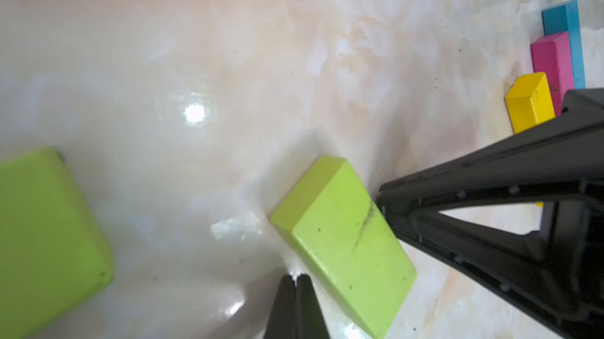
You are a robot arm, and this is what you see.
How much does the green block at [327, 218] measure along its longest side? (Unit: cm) 5.7 cm.
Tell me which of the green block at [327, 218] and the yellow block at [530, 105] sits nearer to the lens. The green block.
